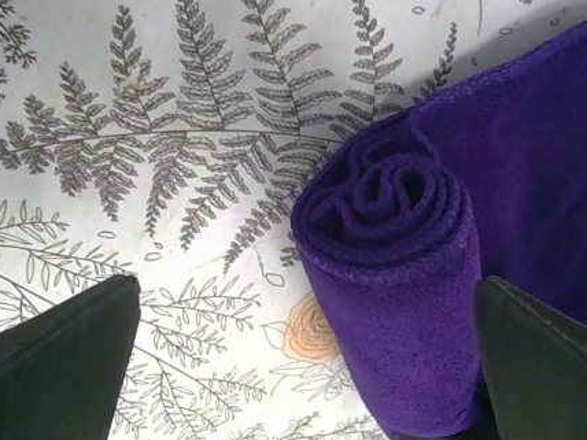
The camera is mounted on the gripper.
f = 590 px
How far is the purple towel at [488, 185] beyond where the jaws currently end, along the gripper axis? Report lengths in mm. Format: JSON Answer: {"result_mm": 62}
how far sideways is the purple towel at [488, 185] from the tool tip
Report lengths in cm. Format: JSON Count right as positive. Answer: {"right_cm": 6.4}
